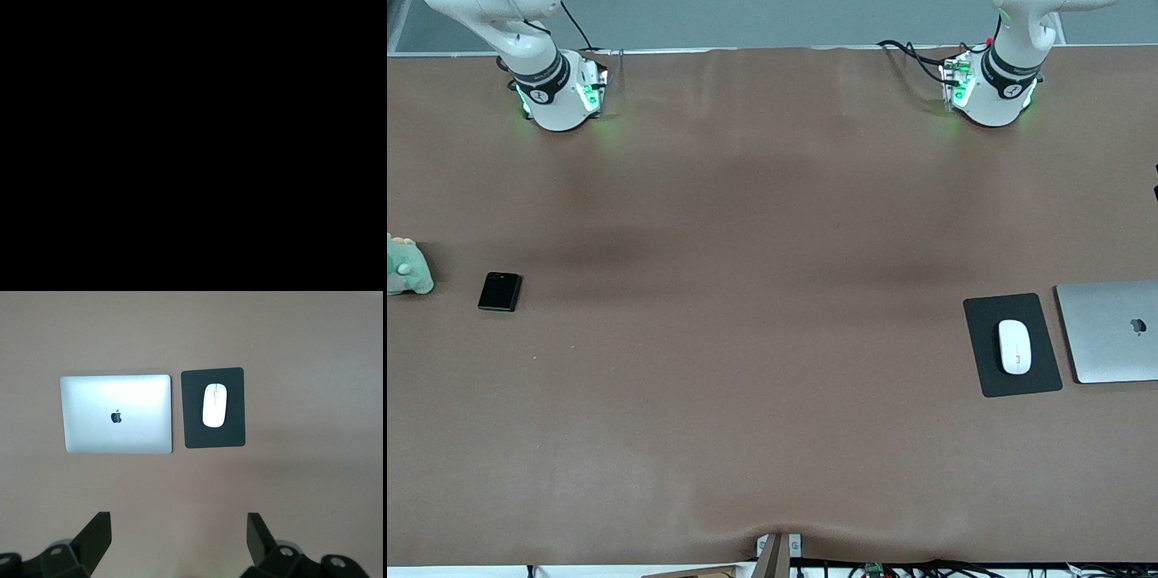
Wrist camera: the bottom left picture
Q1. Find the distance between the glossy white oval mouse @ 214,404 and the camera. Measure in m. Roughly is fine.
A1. 0.60 m

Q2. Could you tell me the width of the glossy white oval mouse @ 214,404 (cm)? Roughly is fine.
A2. 6 cm

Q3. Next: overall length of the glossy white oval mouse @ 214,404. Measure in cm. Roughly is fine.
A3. 11 cm

